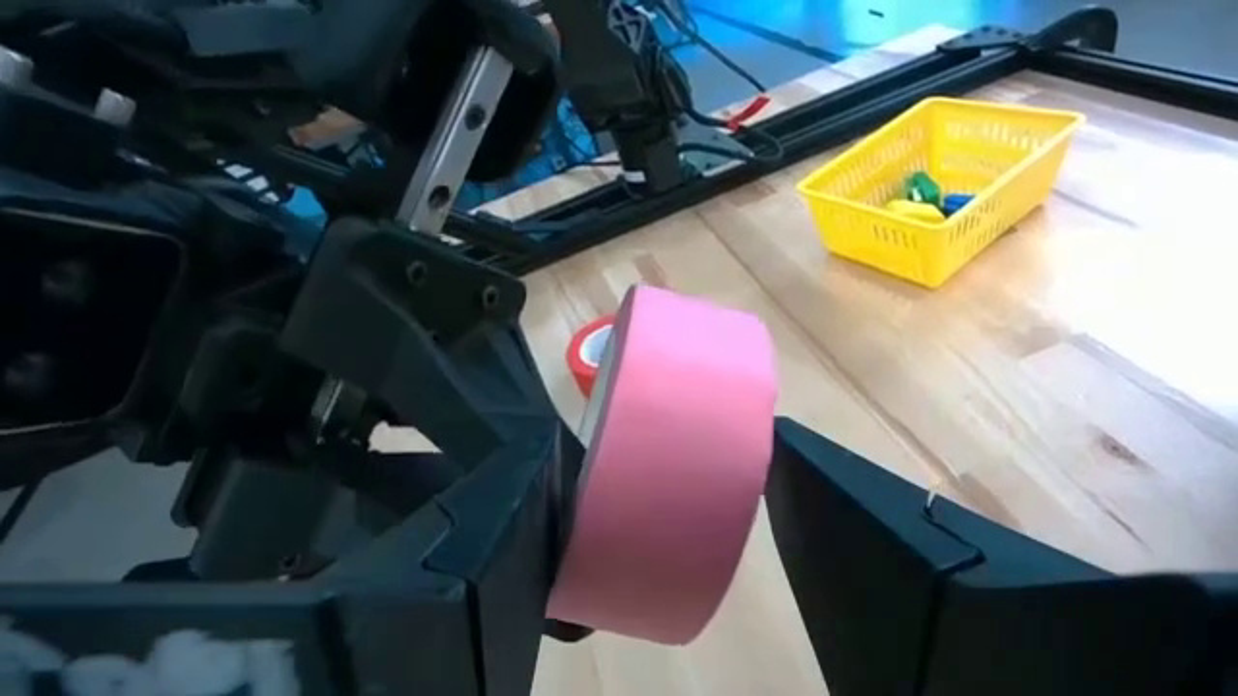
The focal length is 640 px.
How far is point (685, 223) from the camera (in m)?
0.548
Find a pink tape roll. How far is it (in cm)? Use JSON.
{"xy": [677, 432], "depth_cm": 9.1}
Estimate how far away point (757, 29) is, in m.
3.117
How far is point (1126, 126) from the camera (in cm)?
46.9
